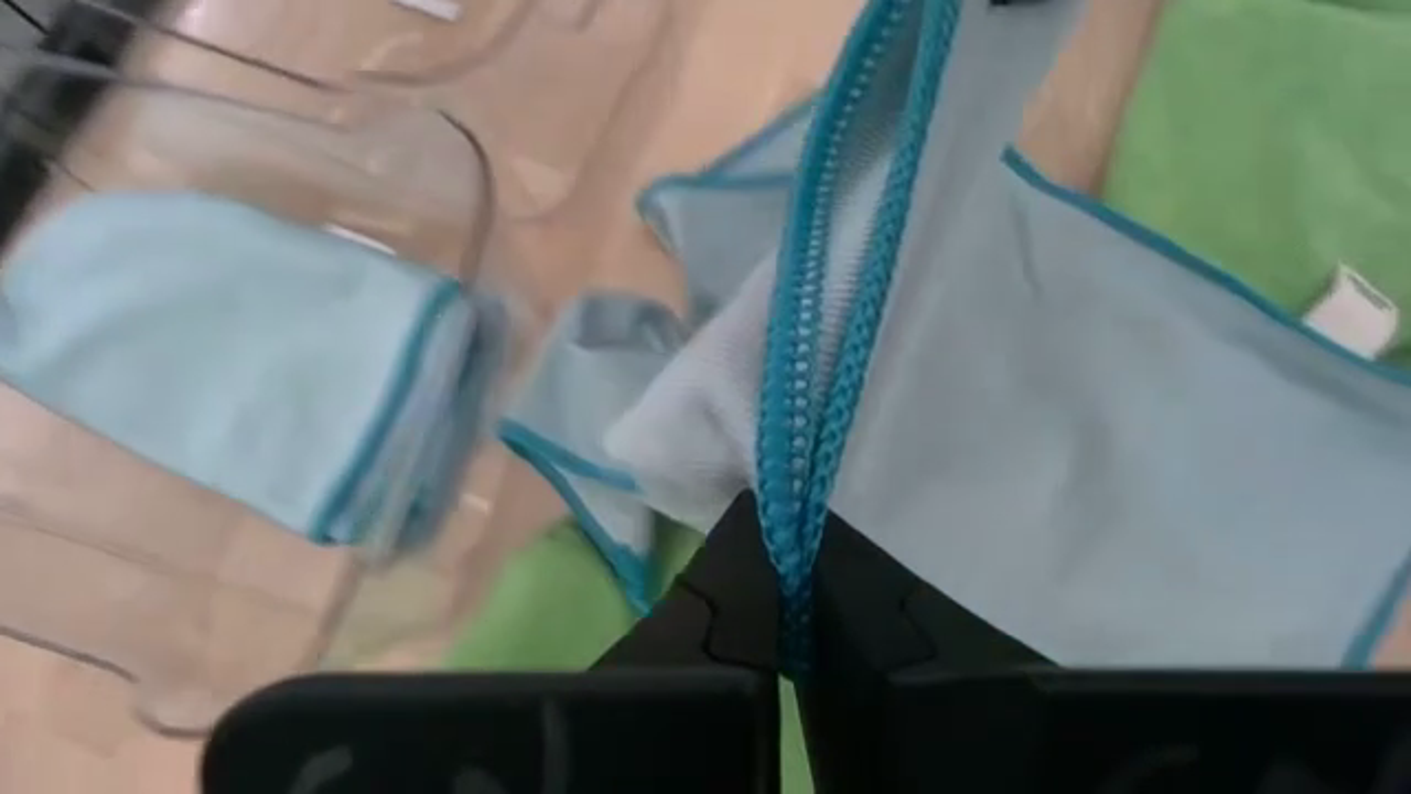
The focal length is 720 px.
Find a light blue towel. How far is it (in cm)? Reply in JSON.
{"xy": [276, 356], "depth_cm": 26.1}
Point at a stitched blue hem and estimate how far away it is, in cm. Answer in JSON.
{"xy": [393, 404], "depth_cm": 26.1}
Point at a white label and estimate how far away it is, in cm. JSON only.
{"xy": [1354, 316], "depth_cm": 25.4}
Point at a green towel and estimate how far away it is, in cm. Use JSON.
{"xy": [1262, 153], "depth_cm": 26.6}
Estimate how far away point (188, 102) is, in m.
0.31
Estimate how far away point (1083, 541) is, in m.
0.26
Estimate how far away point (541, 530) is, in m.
0.26
